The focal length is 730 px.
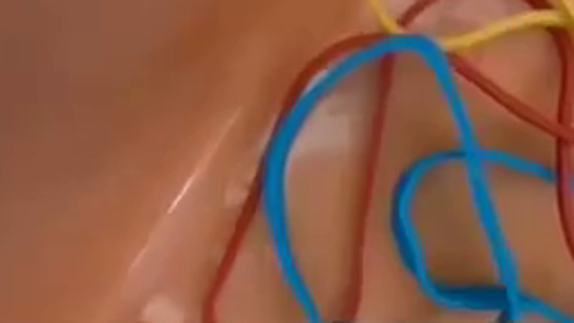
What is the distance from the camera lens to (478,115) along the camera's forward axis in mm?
135

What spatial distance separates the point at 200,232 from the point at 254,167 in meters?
0.017

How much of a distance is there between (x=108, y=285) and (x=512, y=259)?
0.079 m

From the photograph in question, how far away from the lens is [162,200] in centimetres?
14.2

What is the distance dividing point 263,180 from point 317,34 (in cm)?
2.9

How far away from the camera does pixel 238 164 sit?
14.1cm

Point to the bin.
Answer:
(59, 86)

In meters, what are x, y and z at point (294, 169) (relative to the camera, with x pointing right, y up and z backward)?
(0.002, -0.002, -0.140)

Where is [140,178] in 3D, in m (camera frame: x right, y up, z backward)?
(-0.026, -0.003, -0.135)

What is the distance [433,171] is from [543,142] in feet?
0.069

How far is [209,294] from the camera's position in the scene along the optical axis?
14.4 cm

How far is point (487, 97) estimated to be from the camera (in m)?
0.134

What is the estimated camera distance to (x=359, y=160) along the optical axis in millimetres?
138

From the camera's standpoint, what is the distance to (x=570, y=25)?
0.426ft

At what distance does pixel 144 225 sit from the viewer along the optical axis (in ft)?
0.467
